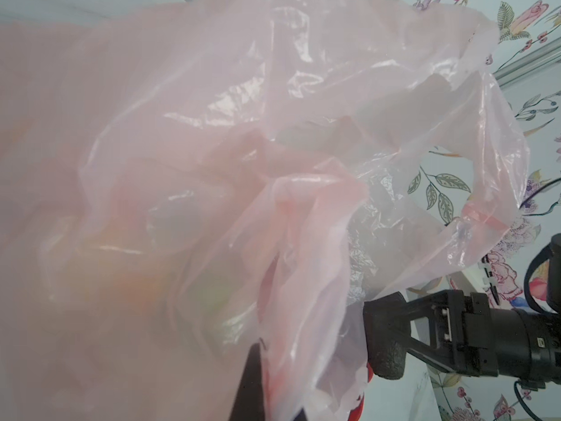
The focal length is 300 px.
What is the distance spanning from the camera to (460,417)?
2.364 ft

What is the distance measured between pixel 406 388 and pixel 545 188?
0.52m

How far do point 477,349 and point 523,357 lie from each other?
0.04 m

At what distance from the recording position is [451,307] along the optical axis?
0.29 metres

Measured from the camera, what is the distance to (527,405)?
25.81 inches

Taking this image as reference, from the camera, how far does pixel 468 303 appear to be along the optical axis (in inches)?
11.49

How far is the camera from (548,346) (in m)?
0.28

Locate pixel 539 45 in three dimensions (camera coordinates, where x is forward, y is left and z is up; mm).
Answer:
(718, -611, 367)

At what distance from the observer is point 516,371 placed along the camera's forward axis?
0.921ft

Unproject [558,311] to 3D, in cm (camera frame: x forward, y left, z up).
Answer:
(28.0, -24.2, -8.2)

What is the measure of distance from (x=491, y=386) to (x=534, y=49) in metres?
0.73

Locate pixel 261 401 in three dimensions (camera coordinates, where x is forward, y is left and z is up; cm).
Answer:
(8.0, 0.5, -4.6)

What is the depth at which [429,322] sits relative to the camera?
0.30m

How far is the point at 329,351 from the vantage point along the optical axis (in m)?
0.09

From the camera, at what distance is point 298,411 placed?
7.3 centimetres

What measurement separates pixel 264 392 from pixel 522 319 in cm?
31.0

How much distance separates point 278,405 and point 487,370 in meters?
0.27
